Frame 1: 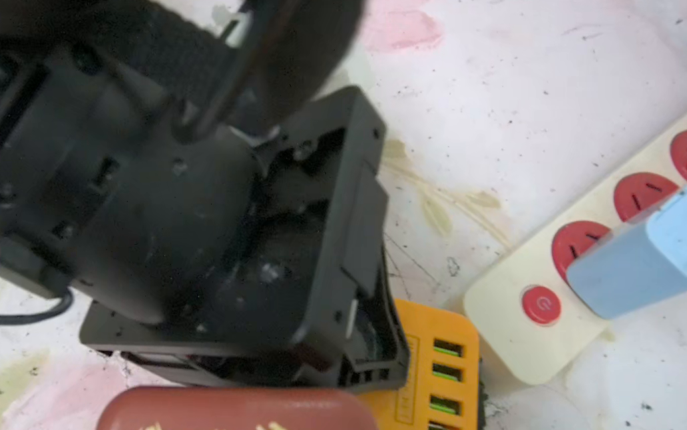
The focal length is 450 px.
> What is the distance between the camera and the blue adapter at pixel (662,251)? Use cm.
18.7 cm
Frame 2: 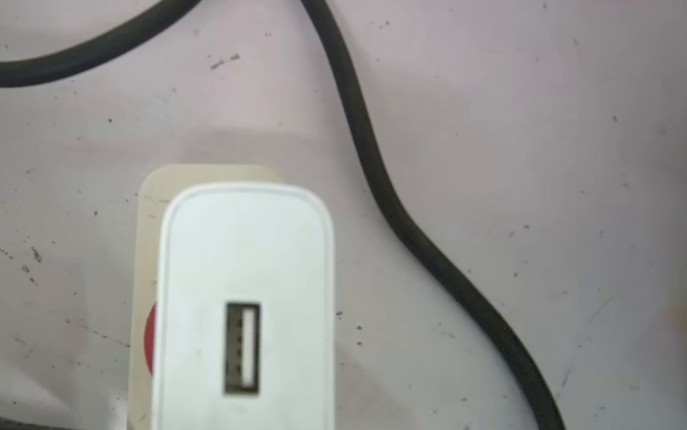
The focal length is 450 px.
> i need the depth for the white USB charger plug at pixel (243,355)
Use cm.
6.4 cm
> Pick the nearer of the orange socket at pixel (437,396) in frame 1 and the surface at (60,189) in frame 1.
The surface at (60,189) in frame 1
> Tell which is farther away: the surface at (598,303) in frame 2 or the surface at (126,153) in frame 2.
The surface at (598,303) in frame 2
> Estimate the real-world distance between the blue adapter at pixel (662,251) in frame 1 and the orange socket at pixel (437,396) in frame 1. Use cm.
8.8 cm
